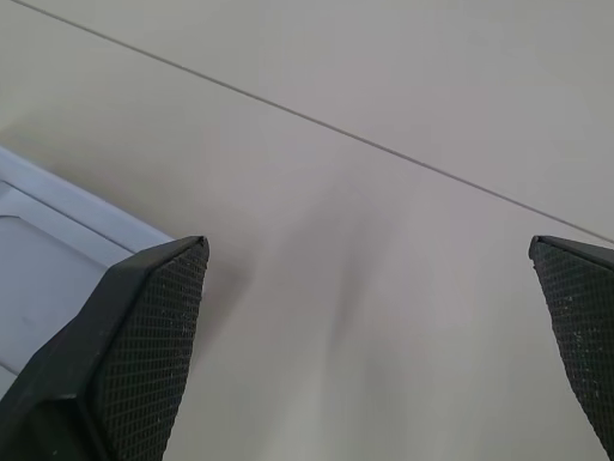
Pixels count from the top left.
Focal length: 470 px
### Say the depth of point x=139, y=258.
approximately 82 mm

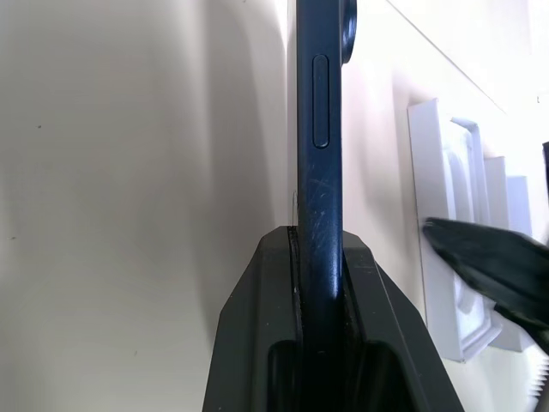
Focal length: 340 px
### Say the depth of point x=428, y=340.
approximately 62 mm

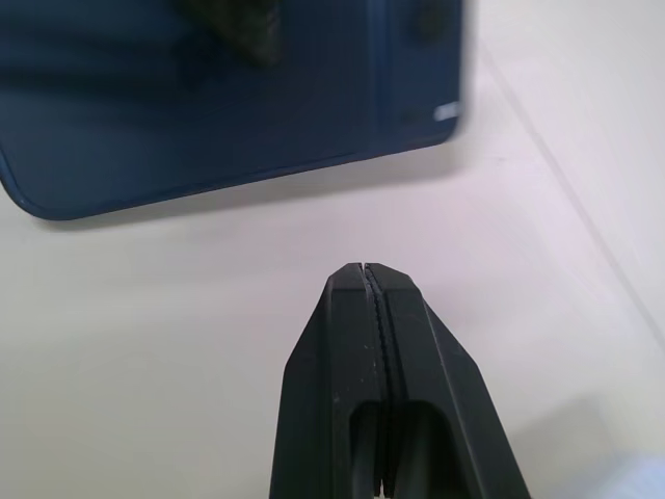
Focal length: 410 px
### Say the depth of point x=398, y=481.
approximately 64 mm

